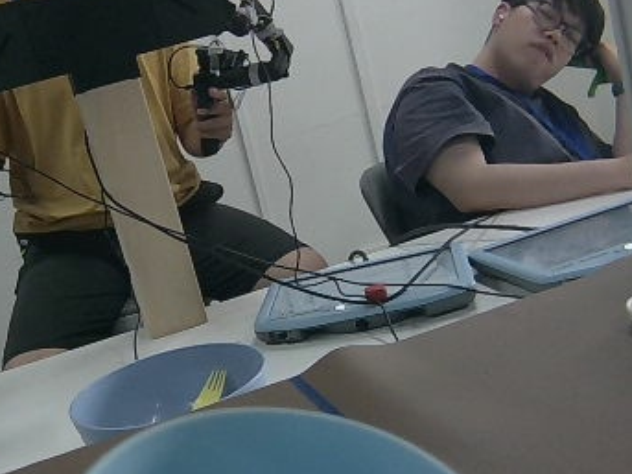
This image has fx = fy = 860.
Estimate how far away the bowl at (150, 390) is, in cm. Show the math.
Actual size ≈ 19.4 cm
Opposite edges: (73, 418), (260, 352)
Size in the image = √((260 − 73)² + (418 − 352)²) = 198 px
Distance from the camera = focal length × actual size / size in the image = 860 × 19.4 / 198 = 84.3 cm
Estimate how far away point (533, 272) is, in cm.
106.9
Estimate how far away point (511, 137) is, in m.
1.628
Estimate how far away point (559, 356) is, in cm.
64.1
